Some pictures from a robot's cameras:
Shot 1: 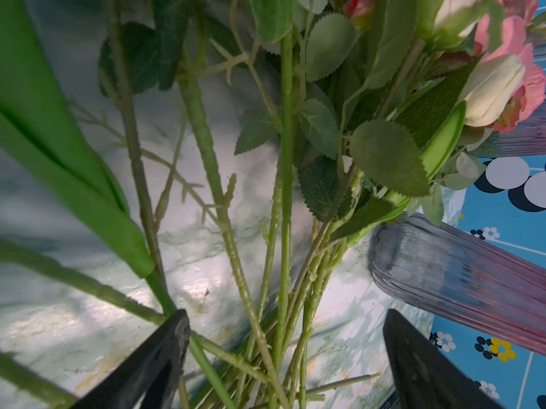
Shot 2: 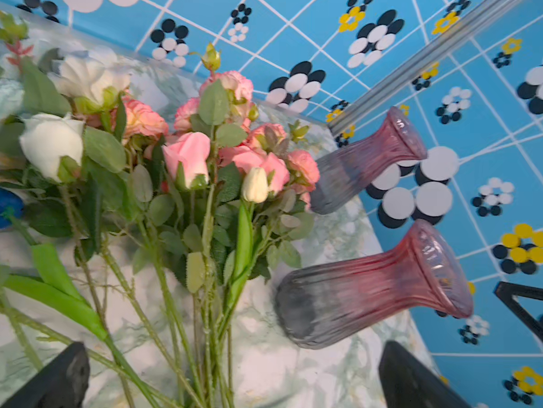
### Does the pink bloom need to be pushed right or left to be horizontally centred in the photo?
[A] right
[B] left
A

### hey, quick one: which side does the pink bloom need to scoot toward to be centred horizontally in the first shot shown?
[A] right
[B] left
B

